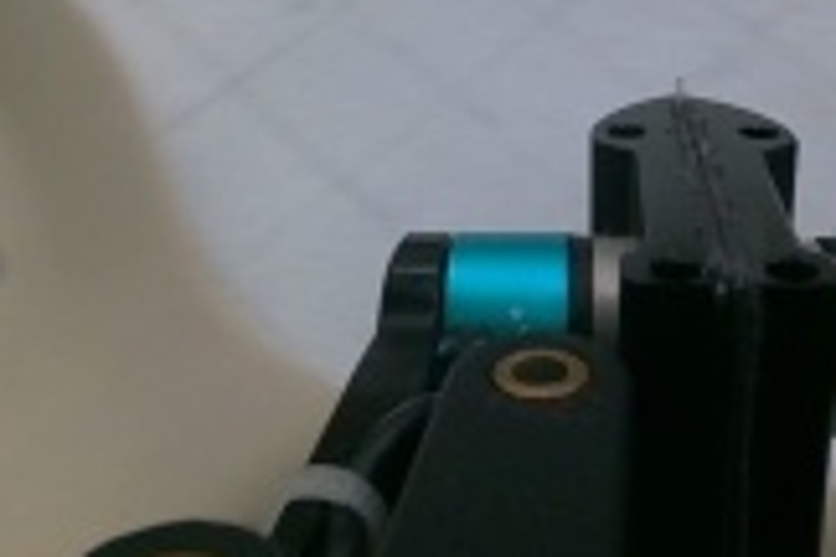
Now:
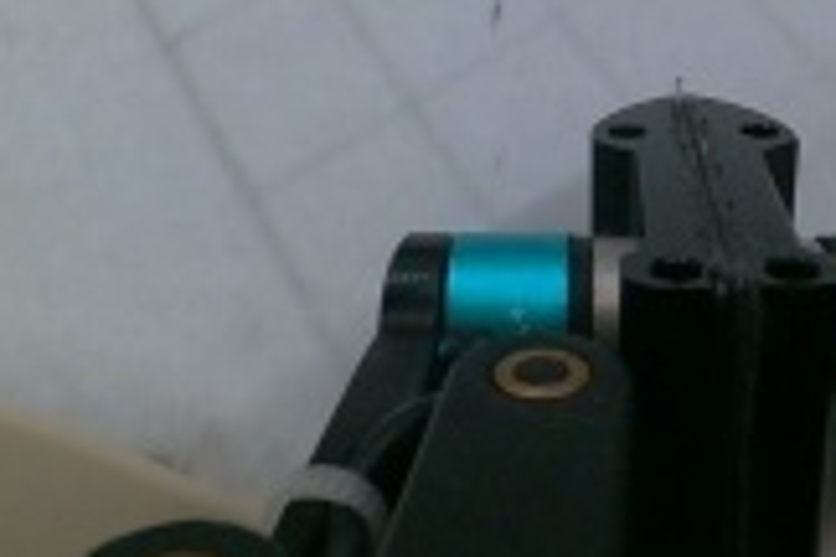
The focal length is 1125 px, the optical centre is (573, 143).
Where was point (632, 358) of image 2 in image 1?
on the gripper
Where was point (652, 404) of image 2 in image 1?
on the gripper
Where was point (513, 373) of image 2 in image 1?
on the gripper
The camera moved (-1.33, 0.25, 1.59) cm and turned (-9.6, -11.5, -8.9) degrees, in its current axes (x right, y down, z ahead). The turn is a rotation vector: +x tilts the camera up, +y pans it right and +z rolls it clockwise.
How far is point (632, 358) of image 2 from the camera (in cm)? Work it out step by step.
Same point in image 1: it moves with the camera, so can't triangulate
Depth by eye ≈ 7.3 cm
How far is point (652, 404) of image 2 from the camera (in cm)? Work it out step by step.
Same point in image 1: it moves with the camera, so can't triangulate
Depth by eye ≈ 7.3 cm
